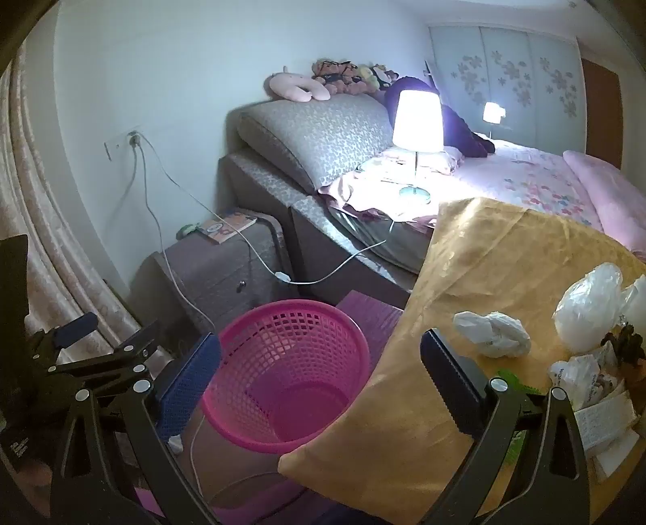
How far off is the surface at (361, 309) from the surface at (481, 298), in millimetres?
It comes to 356 millimetres.

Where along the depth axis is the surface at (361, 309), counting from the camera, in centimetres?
About 55.1 centimetres.

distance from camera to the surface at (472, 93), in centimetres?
Around 224.0 centimetres.

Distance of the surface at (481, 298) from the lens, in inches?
Close to 8.2 inches.

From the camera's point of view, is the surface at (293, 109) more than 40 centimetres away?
yes

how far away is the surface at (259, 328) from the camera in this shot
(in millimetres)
It's about 343 millimetres away.

